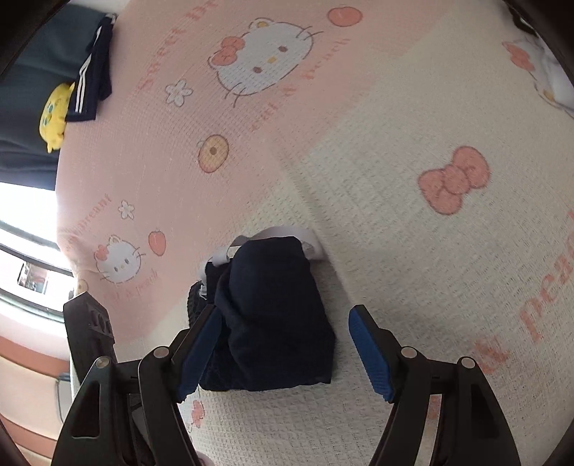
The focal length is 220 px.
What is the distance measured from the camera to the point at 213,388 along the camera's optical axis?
0.146 meters

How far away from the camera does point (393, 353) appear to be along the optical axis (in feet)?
0.243

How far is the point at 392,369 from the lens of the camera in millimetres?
67

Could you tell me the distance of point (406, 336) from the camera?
131 mm

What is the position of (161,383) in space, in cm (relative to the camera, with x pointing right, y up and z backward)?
(-4.1, -4.5, -5.3)

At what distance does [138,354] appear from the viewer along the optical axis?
15.36 inches

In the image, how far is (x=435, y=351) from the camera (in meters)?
0.112

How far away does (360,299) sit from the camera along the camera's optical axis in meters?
0.163

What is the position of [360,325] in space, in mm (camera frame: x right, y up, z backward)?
(36, -39, -100)

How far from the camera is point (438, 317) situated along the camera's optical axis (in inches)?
4.74

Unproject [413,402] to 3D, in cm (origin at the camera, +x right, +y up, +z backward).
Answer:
(4.1, -5.0, -4.8)

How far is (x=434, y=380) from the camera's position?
60mm
